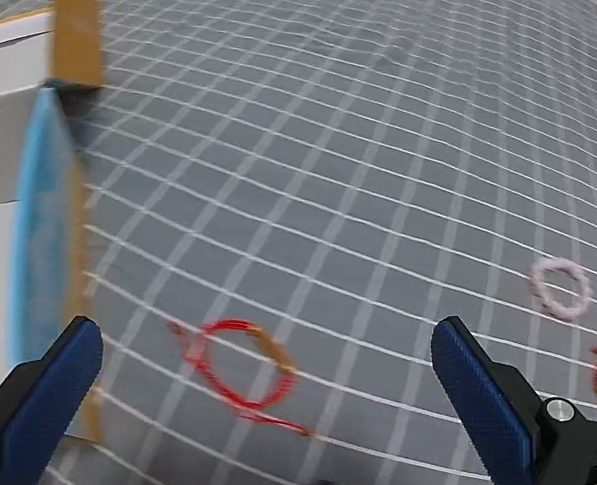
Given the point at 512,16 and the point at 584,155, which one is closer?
the point at 584,155

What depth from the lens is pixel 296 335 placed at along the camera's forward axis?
11.17 inches

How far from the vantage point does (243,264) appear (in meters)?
0.313

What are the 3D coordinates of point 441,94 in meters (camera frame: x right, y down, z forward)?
(0.192, -0.191, 0.490)

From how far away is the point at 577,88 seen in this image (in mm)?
559

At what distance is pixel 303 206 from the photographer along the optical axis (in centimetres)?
35.4

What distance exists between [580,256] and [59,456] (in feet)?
1.621

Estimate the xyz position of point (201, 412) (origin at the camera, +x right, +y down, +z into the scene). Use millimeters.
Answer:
(-62, 113, 247)

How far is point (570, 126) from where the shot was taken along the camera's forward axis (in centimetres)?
49.6

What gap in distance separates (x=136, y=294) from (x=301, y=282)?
0.124 metres

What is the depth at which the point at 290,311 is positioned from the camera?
294 millimetres

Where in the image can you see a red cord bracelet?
(244, 371)

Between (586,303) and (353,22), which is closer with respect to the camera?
(586,303)

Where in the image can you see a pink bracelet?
(560, 288)

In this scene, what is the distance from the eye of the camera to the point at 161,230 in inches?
12.60

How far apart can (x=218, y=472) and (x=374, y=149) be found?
1.079ft

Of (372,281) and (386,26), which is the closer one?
(372,281)

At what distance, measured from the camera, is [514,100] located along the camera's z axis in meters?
0.511

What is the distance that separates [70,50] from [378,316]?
1.102ft
